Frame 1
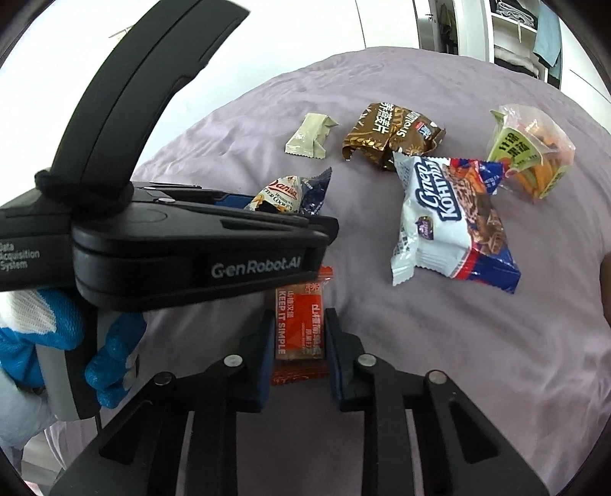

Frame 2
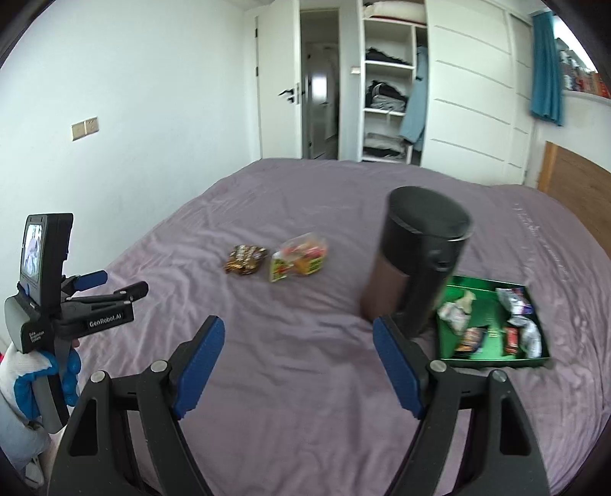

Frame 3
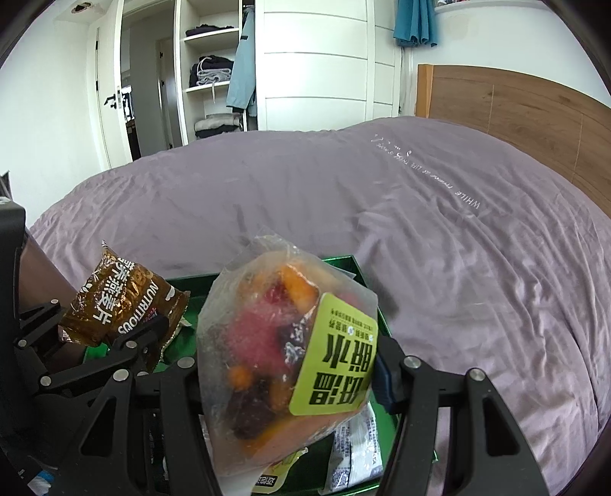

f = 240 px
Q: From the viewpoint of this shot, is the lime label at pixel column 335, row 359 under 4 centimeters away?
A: No.
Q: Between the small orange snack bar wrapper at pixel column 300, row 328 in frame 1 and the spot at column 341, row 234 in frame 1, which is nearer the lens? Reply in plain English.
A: Looking at the spot at column 341, row 234 in frame 1 and the small orange snack bar wrapper at pixel column 300, row 328 in frame 1, what sits nearer the lens is the small orange snack bar wrapper at pixel column 300, row 328 in frame 1.
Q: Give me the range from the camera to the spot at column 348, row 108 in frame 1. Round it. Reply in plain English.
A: The spot at column 348, row 108 in frame 1 sits 23 centimeters from the camera.
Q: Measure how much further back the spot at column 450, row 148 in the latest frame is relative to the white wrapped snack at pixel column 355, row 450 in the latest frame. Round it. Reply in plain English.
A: The additional distance from the camera to the spot at column 450, row 148 in the latest frame, beyond the white wrapped snack at pixel column 355, row 450 in the latest frame, is 39 centimeters.
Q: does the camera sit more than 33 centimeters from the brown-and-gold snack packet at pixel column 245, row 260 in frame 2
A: Yes.
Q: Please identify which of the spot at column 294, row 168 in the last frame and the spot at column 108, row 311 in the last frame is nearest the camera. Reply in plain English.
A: Between the spot at column 294, row 168 in the last frame and the spot at column 108, row 311 in the last frame, the lens is nearest to the spot at column 108, row 311 in the last frame.
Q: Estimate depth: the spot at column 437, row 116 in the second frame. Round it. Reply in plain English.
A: The spot at column 437, row 116 in the second frame sits 113 centimeters from the camera.
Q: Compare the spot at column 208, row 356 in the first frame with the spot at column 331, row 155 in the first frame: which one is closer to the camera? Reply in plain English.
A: The nearer to the camera, of the spot at column 208, row 356 in the first frame and the spot at column 331, row 155 in the first frame, is the spot at column 208, row 356 in the first frame.
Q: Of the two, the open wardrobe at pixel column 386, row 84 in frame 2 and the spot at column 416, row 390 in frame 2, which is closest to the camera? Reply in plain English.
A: In the comparison between the open wardrobe at pixel column 386, row 84 in frame 2 and the spot at column 416, row 390 in frame 2, the closer to the camera is the spot at column 416, row 390 in frame 2.
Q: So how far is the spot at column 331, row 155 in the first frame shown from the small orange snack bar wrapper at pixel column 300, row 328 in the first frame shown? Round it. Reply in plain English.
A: The spot at column 331, row 155 in the first frame shown and the small orange snack bar wrapper at pixel column 300, row 328 in the first frame shown sit about 14 centimeters from each other.
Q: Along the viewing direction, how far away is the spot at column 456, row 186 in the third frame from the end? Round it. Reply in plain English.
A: The distance between the lens and the spot at column 456, row 186 in the third frame from the end is 10 centimeters.
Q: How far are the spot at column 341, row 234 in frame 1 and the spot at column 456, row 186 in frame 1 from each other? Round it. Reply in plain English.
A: Between the spot at column 341, row 234 in frame 1 and the spot at column 456, row 186 in frame 1, the distance is 7 centimeters.
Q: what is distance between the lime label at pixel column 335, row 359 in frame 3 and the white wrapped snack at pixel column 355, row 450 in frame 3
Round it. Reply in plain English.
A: A straight line from the lime label at pixel column 335, row 359 in frame 3 to the white wrapped snack at pixel column 355, row 450 in frame 3 would be 10 centimeters long.
